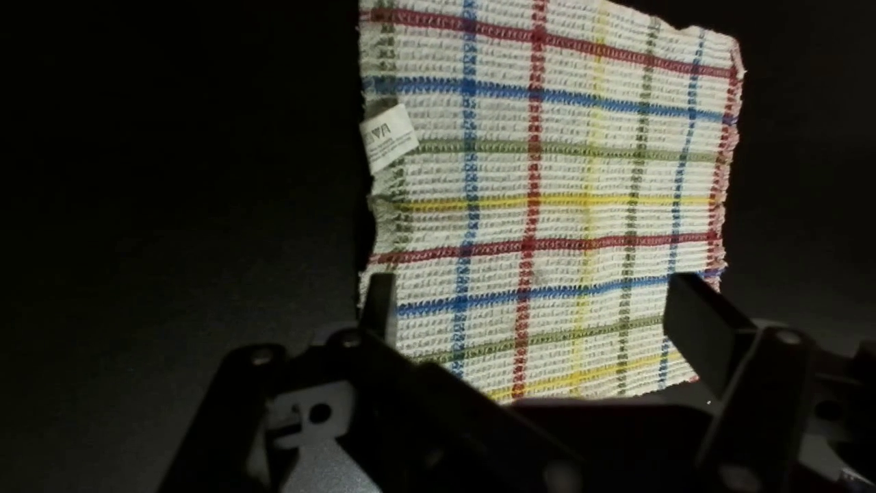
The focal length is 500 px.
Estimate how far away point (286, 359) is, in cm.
11.0
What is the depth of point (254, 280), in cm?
21.9
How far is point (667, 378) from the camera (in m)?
0.359
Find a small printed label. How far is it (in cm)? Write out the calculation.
Position in the image: (389, 137)
Opposite edges: (375, 116), (398, 158)
Span in the image = sqrt((398 - 375)^2 + (158 - 116)^2) = 48 px
Actual span ≈ 2.2 cm
Depth = focal length * actual span / span in the image = 500 * 2.2 / 48 = 22.9 cm
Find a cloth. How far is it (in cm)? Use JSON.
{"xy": [561, 205], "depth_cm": 28.9}
